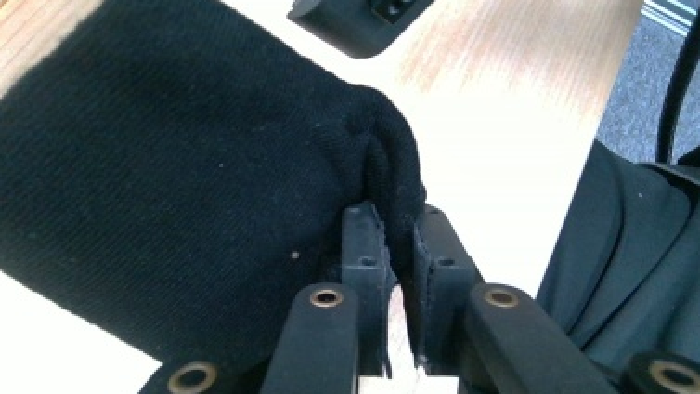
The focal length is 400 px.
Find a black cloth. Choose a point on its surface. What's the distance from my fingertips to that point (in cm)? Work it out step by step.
Where the fingertips would meet: at (383, 238), depth ≈ 11.4 cm
Black cloth: at (168, 162), depth ≈ 8.4 cm
Forward = object depth − fingertip depth = 8.4 − 11.4 = -3.0 cm
Right of the fingertips ≈ -4.7 cm
Down from the fingertips ≈ -1.8 cm
Total distance = √(forward² + right² + down²) = √((-3.0)² + (-4.7)² + (-1.8)²) = 5.9 cm
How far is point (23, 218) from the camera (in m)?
0.073
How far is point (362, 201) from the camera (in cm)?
10.5
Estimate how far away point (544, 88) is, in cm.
16.4
